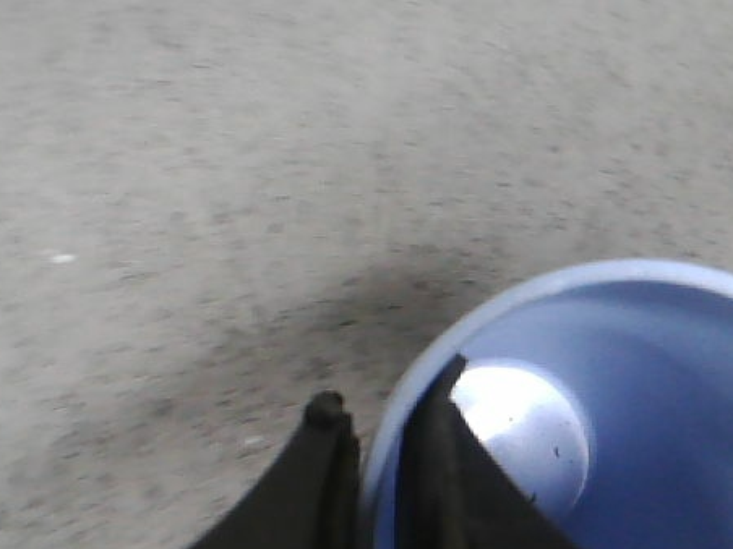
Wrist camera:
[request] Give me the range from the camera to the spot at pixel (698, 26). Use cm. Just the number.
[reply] 28.8
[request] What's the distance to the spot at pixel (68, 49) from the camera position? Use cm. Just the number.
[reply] 28.9
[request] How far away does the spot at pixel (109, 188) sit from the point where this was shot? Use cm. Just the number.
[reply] 27.5
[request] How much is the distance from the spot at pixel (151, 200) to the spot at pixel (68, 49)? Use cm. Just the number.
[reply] 6.6
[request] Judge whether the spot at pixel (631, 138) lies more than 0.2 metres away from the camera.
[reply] Yes.
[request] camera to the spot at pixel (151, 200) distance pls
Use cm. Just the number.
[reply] 27.4
